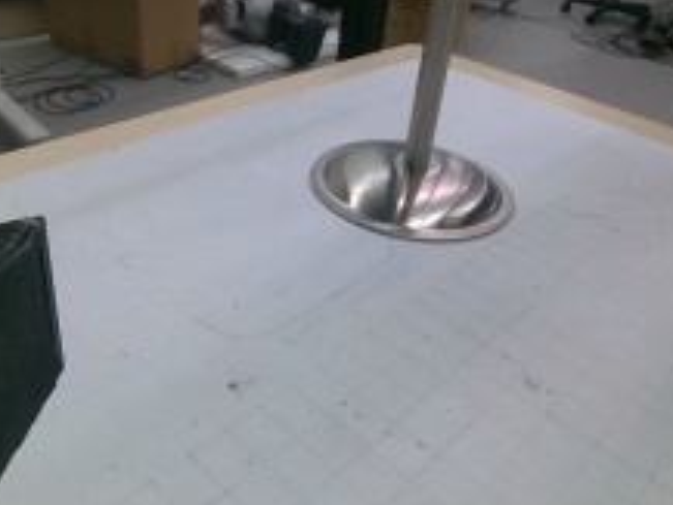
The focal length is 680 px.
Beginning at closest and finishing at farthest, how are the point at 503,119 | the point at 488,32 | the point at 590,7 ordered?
the point at 503,119 < the point at 488,32 < the point at 590,7

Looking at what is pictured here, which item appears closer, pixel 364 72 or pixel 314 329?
pixel 314 329

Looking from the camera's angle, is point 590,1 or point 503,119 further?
point 590,1

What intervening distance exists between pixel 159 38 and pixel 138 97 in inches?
10.35

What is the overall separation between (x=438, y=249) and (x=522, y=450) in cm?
15.8

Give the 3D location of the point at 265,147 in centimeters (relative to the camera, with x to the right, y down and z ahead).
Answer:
(-5.7, -8.4, 53.1)

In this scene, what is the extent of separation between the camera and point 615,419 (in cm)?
33.0

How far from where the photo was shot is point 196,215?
440 mm

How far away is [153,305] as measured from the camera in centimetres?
36.0

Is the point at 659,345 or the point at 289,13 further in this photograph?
the point at 289,13

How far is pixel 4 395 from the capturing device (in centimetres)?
7.5

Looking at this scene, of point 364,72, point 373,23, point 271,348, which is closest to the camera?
point 271,348

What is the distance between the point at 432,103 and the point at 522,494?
263mm

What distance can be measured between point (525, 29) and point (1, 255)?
366.4cm

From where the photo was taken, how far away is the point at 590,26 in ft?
11.701

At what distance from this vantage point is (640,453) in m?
0.315

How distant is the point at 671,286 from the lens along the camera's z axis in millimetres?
429

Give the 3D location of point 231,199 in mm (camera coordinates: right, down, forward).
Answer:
(-73, -37, 460)

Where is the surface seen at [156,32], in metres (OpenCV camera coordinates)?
(-0.627, -0.767, 2.277)

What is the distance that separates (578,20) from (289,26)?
1.930 m

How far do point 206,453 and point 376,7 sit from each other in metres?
1.507

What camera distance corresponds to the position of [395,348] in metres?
0.354

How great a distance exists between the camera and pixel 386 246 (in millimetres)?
432
